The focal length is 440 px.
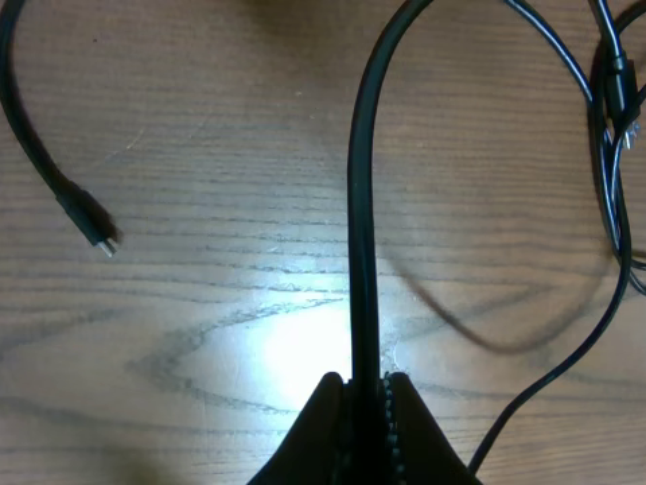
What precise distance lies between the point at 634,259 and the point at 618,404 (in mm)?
106

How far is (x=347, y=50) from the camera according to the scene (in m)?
0.183

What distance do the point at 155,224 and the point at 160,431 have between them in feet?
0.381

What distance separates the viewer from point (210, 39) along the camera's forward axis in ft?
0.586

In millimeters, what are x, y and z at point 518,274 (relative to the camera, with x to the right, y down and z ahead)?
(106, 17, 227)

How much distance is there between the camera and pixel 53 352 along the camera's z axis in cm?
22.0

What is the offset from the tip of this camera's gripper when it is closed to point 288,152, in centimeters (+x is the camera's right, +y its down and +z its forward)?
(-2.3, -7.4, 10.2)

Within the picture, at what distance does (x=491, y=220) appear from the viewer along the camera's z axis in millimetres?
215

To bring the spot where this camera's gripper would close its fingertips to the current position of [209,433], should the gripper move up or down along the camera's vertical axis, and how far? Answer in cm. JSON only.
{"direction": "down", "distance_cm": 7.0}

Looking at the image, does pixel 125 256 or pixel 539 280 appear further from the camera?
pixel 539 280

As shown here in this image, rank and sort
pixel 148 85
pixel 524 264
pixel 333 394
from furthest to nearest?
pixel 524 264 → pixel 148 85 → pixel 333 394

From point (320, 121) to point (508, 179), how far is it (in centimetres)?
9.6

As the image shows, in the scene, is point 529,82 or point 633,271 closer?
point 529,82

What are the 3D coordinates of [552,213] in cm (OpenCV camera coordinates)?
(12.0, -1.5, 21.7)

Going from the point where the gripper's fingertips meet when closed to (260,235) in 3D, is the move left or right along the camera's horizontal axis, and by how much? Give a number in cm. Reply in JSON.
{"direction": "left", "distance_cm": 3.7}

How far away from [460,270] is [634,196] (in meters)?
0.102

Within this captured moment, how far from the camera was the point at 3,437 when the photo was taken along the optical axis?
234mm

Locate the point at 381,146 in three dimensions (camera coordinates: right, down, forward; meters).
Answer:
(0.027, -0.044, 0.198)

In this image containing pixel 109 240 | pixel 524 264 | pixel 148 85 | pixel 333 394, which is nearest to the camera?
pixel 333 394

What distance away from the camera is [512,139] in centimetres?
20.2

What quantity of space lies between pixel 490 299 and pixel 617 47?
5.36 inches

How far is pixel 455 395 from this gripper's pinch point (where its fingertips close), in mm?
181

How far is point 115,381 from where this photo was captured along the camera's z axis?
0.750ft

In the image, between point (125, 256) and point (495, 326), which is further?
point (495, 326)

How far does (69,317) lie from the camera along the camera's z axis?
21.4 cm

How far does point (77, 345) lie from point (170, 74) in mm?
135

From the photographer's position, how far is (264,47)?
0.181 m
